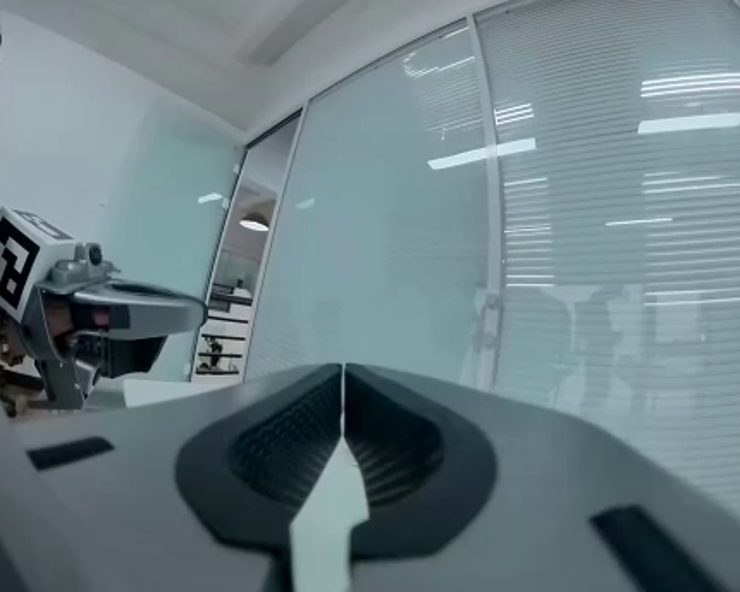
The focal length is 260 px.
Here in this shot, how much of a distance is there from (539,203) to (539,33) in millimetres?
621

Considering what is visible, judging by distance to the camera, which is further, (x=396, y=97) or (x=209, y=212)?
(x=209, y=212)

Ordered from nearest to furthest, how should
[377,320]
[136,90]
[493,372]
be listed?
[493,372], [377,320], [136,90]

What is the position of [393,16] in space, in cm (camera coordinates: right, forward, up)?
(17.9, 94.5, 154.4)

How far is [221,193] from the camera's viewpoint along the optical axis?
177.9cm

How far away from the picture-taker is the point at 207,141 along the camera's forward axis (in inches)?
63.81

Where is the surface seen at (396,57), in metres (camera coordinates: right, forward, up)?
(0.154, 0.893, 1.088)

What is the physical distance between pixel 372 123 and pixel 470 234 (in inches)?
26.49

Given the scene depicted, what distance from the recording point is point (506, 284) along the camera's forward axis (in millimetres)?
571

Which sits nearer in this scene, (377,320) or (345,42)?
(377,320)

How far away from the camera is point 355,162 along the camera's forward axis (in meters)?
0.95

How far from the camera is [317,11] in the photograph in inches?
55.84

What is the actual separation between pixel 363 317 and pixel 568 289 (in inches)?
21.41

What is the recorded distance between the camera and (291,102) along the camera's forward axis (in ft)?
4.72

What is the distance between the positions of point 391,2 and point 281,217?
153.2 centimetres

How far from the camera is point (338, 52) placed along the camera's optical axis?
1193 millimetres

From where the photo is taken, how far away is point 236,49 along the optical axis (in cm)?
164.9

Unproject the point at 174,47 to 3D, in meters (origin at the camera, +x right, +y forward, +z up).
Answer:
(-1.695, 1.219, 2.078)

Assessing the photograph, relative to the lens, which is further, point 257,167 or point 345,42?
point 257,167

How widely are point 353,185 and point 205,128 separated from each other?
1.71 m

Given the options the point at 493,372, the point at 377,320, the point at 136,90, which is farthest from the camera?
the point at 136,90

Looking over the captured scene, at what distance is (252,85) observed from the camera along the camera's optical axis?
1.85 meters

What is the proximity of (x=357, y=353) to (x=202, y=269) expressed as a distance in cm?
158.7
